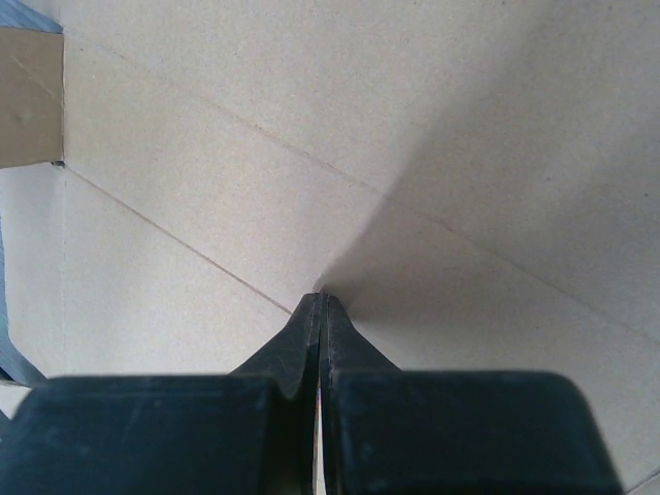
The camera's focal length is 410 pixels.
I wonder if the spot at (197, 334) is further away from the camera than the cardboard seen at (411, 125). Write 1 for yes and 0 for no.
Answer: 1
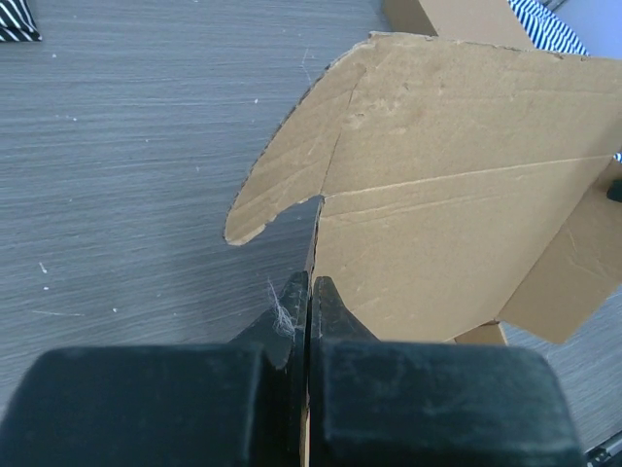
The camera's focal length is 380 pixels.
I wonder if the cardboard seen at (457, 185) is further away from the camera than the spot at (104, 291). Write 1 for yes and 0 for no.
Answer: 0
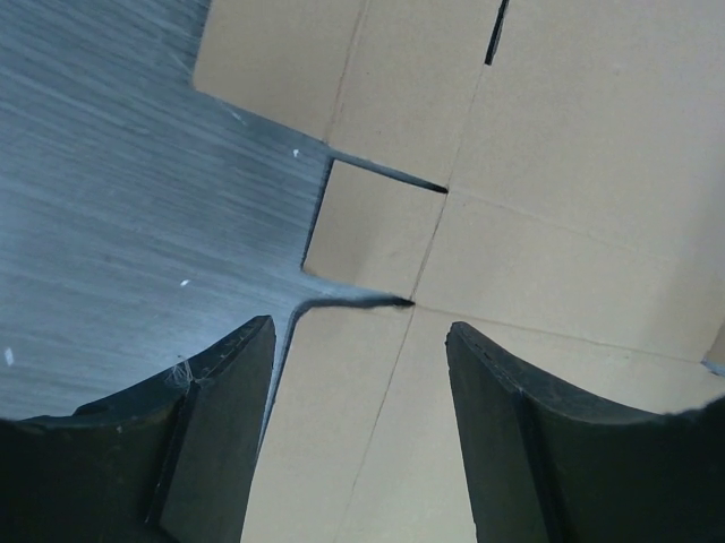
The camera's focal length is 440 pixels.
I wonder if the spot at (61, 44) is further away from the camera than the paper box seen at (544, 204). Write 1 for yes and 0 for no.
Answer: 0
